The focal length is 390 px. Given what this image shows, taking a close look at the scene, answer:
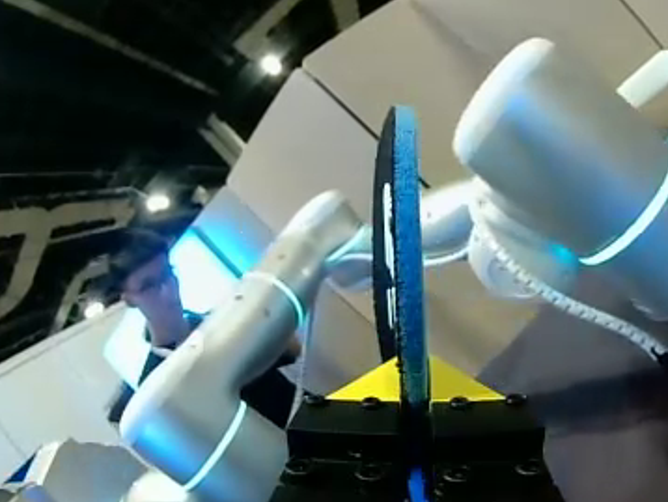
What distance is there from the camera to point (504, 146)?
0.182 m

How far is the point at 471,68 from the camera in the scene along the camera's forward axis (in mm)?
1656

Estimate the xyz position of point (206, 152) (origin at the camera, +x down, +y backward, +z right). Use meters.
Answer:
(-1.562, -6.146, -2.168)

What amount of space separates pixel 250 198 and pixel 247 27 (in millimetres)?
4006

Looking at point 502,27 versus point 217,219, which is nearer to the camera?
point 502,27

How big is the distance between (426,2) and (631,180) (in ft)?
6.411

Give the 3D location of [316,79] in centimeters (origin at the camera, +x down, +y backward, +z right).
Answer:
(-72.3, -156.7, -9.8)

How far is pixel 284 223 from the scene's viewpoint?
2.029 m

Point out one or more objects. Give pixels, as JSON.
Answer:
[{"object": "insole", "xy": [402, 239]}]

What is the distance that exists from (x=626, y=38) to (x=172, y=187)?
643.1cm

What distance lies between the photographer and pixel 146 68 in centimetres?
434.3

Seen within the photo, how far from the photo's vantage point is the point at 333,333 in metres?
2.131

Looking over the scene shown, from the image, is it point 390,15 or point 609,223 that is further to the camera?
point 390,15

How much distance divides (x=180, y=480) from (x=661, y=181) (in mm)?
454

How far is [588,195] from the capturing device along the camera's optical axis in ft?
0.554

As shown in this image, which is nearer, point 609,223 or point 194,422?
point 609,223

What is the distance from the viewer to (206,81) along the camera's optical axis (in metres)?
5.292

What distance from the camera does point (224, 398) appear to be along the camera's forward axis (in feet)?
1.221
